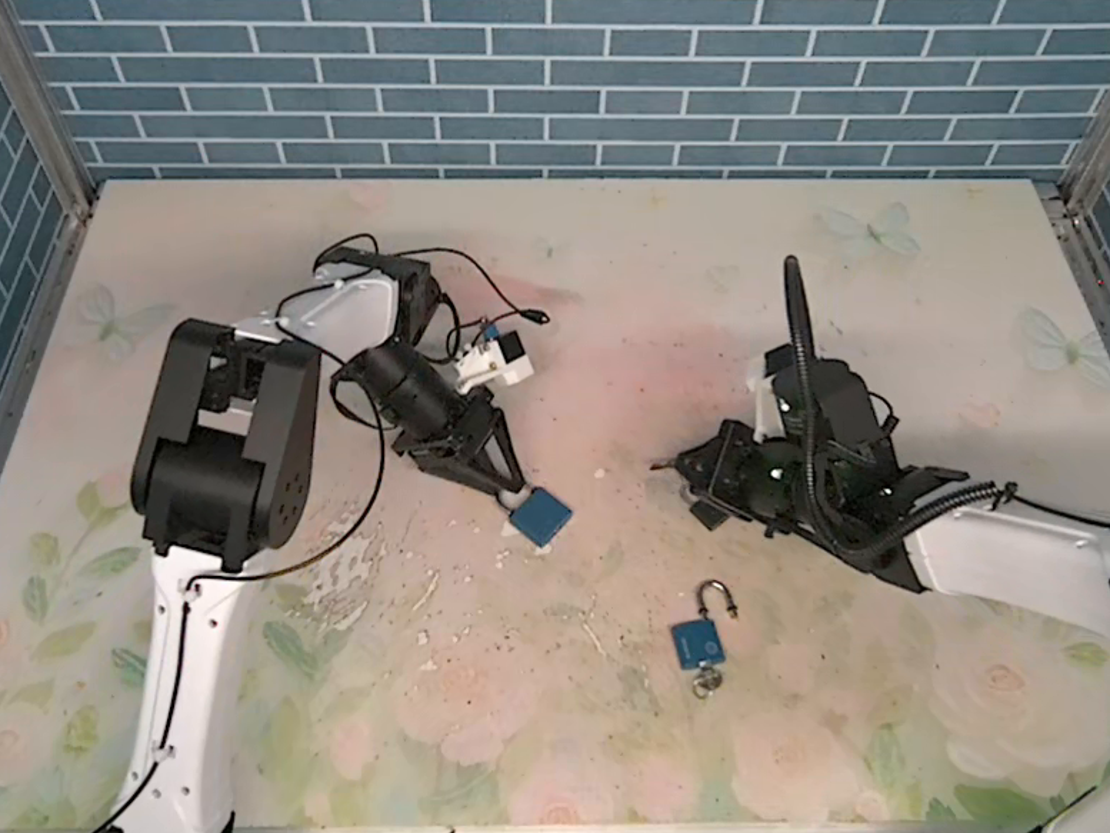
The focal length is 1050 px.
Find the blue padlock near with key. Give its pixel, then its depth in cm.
(697, 643), 88.3 cm
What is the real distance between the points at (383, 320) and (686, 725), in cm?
40.9
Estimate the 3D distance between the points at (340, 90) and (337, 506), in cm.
46.3
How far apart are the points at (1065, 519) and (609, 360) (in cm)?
54.8
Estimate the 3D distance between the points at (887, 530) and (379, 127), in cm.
76.0
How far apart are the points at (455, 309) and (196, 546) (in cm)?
38.0
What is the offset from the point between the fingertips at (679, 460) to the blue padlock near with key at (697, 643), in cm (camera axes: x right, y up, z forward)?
0.9, -14.5, -5.2
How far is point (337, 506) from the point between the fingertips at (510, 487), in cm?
16.2
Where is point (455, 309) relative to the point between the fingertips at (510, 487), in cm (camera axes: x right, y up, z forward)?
-5.2, 16.5, 0.4
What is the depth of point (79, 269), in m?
1.168
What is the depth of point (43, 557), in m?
0.949
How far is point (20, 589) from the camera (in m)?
0.923
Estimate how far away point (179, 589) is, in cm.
63.6
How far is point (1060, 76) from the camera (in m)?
1.151
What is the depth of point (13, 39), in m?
1.082
